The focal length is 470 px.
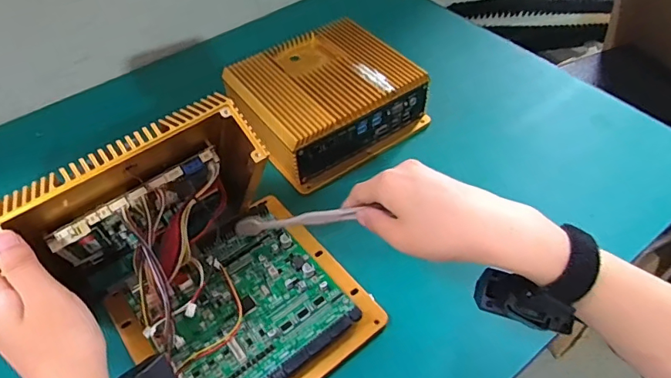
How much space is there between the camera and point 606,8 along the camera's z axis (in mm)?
880

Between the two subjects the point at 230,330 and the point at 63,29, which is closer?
the point at 230,330

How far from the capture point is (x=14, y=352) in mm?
267

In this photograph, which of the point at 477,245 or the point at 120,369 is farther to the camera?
the point at 120,369

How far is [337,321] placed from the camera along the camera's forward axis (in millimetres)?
396

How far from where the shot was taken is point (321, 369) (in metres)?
0.380

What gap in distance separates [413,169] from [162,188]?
0.198 metres

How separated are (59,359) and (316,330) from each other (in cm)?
19.2

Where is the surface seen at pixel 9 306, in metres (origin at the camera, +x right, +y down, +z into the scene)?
(-0.187, 0.067, 0.269)

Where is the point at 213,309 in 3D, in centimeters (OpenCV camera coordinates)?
(-10.5, 10.4, 40.6)

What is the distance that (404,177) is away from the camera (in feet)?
1.086

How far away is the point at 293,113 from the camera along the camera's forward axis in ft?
1.625

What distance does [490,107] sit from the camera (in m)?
0.581

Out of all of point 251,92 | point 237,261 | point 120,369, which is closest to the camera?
point 120,369

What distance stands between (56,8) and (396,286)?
0.511m

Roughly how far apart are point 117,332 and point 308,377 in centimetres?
17.1

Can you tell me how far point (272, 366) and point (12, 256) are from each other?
0.651 ft

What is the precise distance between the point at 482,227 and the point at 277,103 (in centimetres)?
27.8

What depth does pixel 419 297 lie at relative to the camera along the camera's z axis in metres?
0.415

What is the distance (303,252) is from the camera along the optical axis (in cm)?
43.9

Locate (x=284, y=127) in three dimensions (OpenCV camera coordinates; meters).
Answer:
(-0.052, -0.062, 0.478)

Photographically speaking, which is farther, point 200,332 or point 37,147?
point 37,147

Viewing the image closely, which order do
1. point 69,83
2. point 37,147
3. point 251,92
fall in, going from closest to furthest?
point 251,92 < point 37,147 < point 69,83
